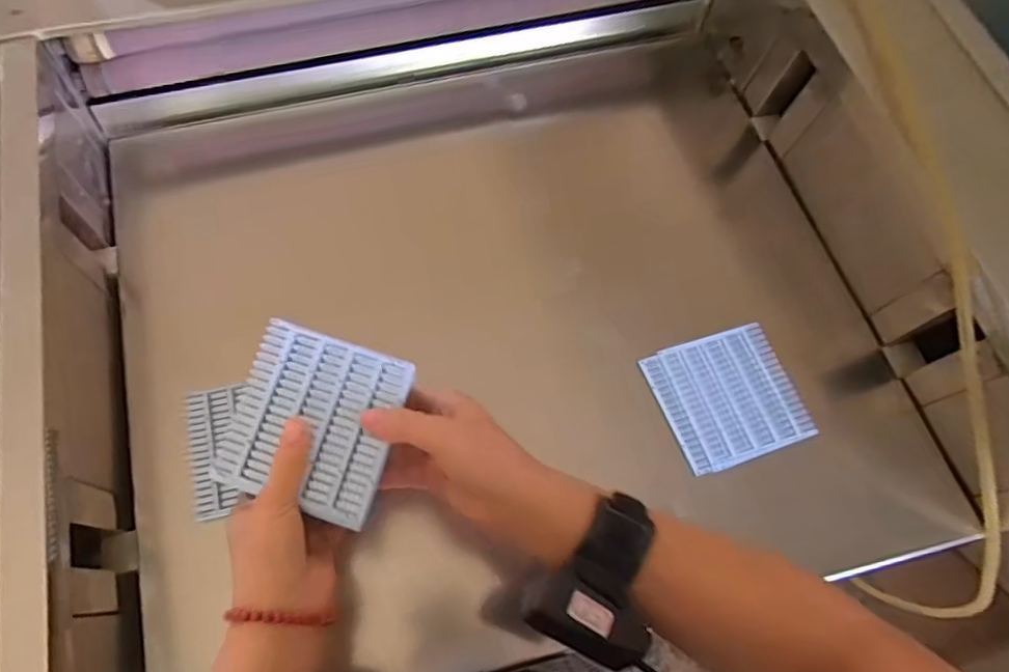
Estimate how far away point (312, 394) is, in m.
0.40
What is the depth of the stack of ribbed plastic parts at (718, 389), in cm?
55.1
